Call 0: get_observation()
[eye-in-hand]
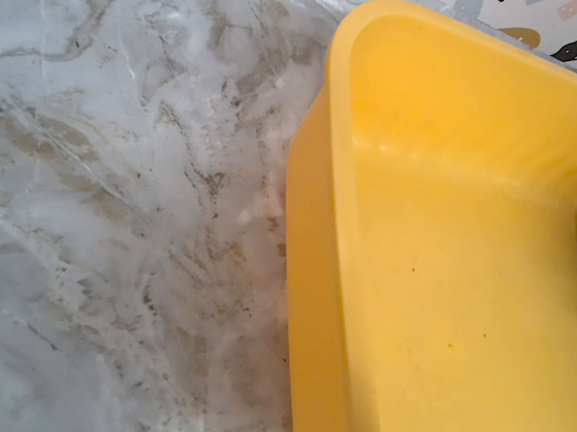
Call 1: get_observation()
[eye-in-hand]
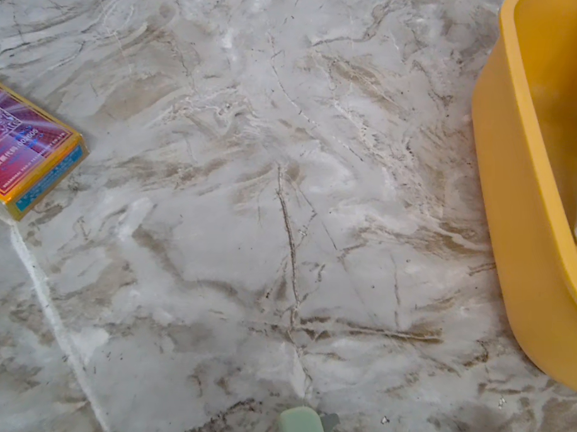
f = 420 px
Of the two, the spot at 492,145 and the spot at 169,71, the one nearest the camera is the spot at 492,145.
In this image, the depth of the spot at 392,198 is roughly 27.9 cm.
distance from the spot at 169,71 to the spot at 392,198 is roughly 18.0 cm
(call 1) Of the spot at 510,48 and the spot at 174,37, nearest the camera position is the spot at 510,48.
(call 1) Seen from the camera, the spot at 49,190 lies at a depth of 24.6 cm.
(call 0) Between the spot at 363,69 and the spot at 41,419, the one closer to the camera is the spot at 41,419.
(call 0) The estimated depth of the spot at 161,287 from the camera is 16.7 cm.
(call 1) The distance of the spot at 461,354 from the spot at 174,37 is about 28.7 cm.
